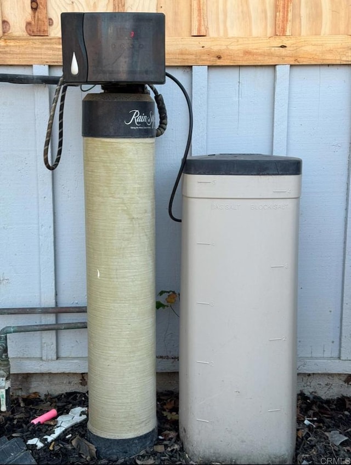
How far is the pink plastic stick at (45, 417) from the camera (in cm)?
269.7
